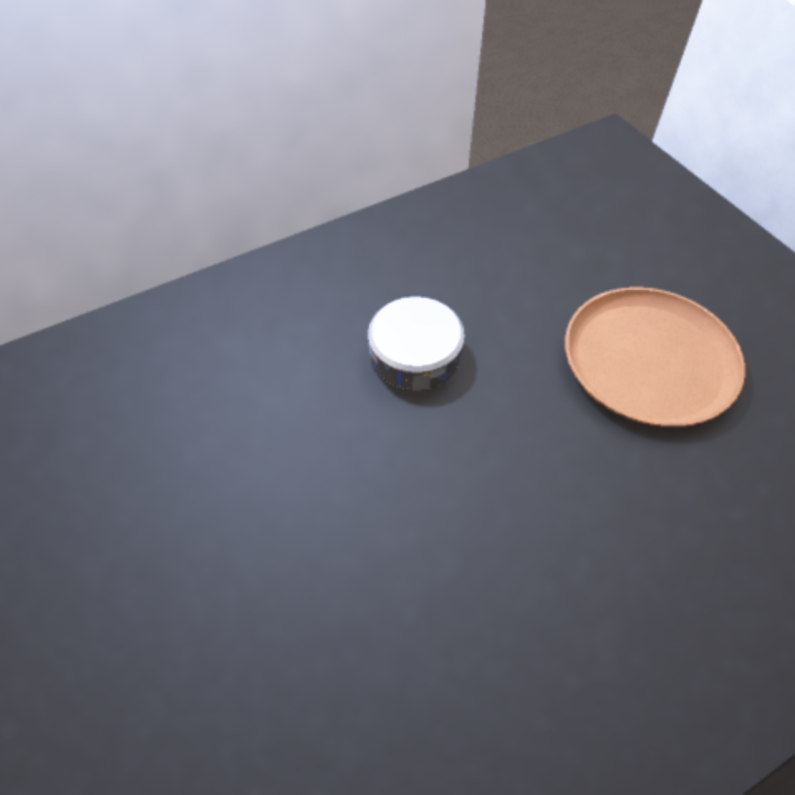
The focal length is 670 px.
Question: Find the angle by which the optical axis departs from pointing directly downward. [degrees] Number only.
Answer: 34

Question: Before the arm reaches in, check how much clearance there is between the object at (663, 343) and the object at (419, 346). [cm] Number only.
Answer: 9.2

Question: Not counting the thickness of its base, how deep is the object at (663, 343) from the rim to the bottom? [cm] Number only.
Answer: 1.2

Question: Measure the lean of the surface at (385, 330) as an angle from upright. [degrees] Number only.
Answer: 90

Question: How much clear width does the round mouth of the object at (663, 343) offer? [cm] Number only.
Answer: 15.0

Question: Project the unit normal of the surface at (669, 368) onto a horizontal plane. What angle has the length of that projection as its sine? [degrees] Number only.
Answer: 0

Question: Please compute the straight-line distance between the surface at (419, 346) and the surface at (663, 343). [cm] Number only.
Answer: 23.0

